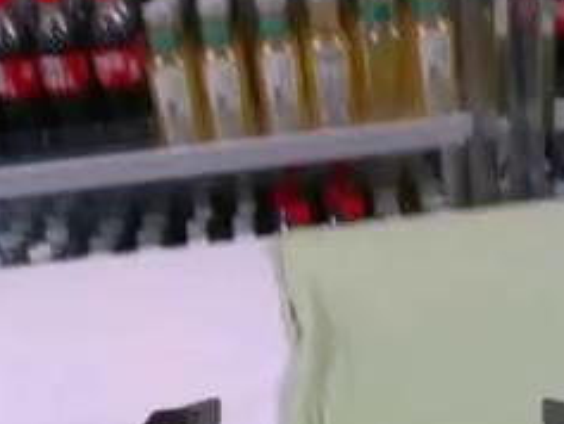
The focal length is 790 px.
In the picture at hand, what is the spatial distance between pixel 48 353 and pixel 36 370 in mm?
16

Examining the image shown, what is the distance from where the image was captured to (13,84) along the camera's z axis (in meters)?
1.071

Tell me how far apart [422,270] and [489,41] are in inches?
23.40

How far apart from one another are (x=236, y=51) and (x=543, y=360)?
2.532 feet

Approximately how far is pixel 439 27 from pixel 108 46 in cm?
44.5

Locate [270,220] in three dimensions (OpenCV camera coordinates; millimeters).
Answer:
(-16, 13, 1235)

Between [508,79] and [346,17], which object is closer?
[508,79]

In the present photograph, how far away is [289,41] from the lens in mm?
1072

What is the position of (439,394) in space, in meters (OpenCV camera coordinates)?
(0.077, 0.088, 0.375)

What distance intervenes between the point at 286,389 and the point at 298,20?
781mm

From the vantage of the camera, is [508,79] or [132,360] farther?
[508,79]

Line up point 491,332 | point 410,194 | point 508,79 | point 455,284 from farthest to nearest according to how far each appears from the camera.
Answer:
point 410,194 → point 508,79 → point 455,284 → point 491,332

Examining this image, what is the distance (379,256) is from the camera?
51.9cm

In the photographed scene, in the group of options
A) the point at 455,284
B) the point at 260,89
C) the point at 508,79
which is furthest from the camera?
the point at 260,89

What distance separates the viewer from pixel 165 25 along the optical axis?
1.062m

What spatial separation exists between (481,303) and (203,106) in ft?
2.346

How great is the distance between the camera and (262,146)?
42.76 inches

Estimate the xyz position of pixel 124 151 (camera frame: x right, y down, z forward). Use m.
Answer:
(-0.214, -0.083, 1.102)

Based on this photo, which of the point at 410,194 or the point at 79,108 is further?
the point at 410,194

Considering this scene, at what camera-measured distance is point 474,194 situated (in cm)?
110.6

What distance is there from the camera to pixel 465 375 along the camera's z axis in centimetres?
38.7

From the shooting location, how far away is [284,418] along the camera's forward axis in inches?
14.80

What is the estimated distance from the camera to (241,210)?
49.91 inches
